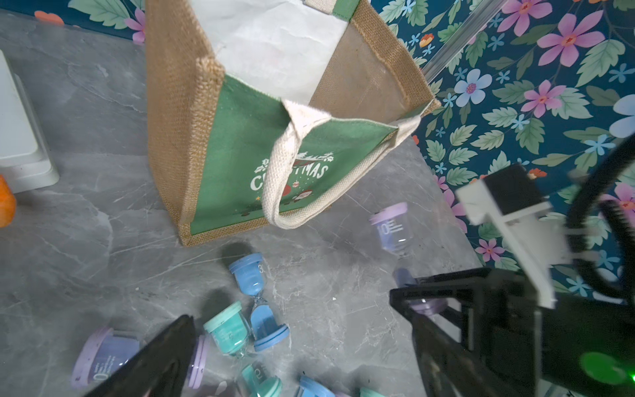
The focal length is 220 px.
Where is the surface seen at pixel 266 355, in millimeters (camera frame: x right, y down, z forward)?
(-50, 179, 272)

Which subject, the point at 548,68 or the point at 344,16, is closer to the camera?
the point at 344,16

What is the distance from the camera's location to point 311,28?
0.971 feet

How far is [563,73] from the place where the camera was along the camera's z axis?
46.7 cm

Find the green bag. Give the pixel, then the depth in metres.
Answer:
[240,137], 0.164 metres

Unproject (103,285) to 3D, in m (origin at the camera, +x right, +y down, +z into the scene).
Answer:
(-0.216, 0.085, 0.235)

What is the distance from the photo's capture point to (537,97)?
0.502 m

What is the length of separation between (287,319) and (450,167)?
25.28 inches

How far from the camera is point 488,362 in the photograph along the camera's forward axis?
14.5 centimetres

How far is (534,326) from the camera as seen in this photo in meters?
0.136

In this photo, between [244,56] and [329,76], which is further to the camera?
[329,76]

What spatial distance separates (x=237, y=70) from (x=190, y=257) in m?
0.242

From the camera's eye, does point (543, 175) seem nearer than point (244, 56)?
No

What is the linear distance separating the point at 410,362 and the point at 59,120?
1.948 ft

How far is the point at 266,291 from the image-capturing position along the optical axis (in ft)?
1.003

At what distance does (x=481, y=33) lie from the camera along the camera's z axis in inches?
22.62

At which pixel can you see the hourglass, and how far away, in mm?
[392, 226], 220 mm

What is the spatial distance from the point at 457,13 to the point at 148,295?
0.846 meters

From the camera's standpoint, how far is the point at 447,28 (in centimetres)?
59.3
